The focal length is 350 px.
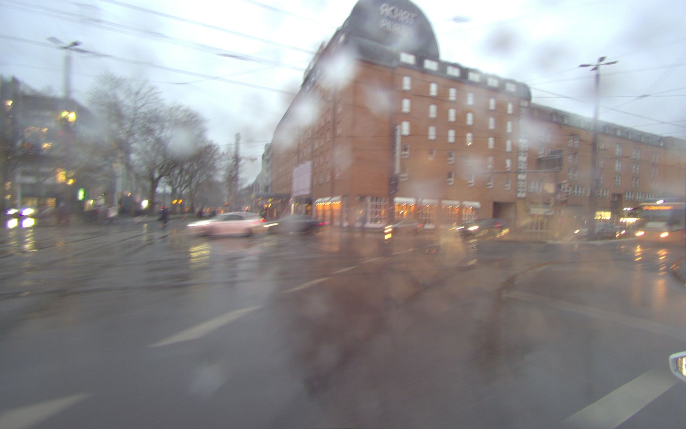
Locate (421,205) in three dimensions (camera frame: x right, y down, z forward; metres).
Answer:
(8.90, -1.33, 41.44)

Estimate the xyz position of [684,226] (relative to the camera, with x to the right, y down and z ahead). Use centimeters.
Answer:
(2302, 60, 2393)

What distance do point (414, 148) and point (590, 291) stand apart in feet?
130

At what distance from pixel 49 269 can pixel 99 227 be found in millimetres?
29748

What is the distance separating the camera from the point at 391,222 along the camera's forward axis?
36.2 m

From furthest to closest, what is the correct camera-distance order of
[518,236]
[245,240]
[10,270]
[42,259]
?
[518,236]
[245,240]
[42,259]
[10,270]

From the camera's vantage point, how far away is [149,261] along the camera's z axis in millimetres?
9066

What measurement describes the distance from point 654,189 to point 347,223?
7315 centimetres

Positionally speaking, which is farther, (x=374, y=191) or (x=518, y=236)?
(x=374, y=191)

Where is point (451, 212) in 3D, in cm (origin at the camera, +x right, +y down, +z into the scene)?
(1473, -59, 4900)

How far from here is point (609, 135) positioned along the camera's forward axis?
216 ft

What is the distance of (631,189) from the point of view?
70253 millimetres

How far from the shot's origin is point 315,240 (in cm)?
1674

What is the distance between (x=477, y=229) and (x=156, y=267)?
2167 cm

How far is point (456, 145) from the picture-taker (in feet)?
159

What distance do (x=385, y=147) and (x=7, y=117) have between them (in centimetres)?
5233

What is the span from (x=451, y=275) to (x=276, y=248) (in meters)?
6.63

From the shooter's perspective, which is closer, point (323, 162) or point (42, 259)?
point (42, 259)

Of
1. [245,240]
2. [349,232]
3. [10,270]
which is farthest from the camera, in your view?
[349,232]

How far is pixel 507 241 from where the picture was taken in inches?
950

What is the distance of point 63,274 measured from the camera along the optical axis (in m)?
7.59

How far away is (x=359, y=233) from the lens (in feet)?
143

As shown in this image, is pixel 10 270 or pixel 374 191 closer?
pixel 10 270
